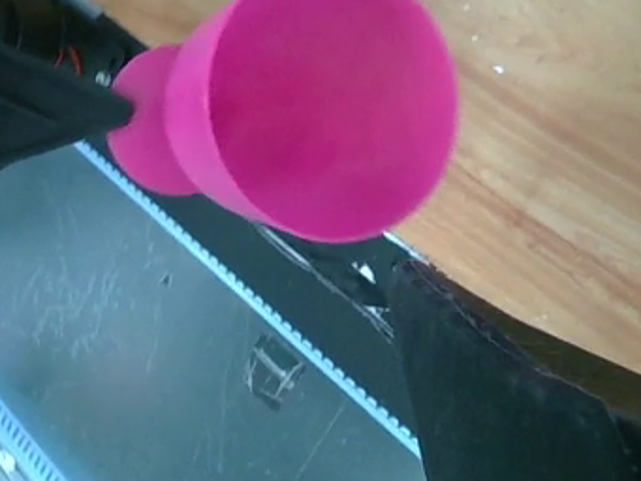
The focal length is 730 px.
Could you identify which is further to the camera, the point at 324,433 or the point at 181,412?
the point at 181,412

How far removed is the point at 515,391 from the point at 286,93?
13.0cm

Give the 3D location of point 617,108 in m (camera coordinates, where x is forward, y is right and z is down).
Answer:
(0.463, 0.177, -0.081)

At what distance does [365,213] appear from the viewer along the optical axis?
0.21m

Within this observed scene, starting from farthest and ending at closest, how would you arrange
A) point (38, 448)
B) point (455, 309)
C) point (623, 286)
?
point (38, 448), point (623, 286), point (455, 309)

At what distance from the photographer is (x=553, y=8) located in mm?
467

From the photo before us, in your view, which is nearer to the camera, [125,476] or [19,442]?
[125,476]

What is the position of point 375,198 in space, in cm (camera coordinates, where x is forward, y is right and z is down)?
(21.5, 1.5, -1.2)

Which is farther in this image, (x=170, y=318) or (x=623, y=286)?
(x=170, y=318)

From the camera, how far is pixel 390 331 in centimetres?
56.2

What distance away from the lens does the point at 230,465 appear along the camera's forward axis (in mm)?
664

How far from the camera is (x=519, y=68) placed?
19.05 inches

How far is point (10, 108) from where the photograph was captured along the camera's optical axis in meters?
0.32

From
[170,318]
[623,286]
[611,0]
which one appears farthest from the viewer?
[170,318]

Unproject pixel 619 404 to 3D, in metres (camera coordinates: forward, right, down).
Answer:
(0.082, 0.031, 0.017)

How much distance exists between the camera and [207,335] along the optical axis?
64.9cm

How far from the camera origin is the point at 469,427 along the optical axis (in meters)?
0.11

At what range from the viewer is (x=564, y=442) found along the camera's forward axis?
83 mm

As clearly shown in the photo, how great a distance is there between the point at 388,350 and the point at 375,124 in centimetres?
37.4

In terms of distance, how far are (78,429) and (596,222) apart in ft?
1.80

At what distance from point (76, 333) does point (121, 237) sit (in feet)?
0.42

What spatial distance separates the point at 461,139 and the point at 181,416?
0.36 meters
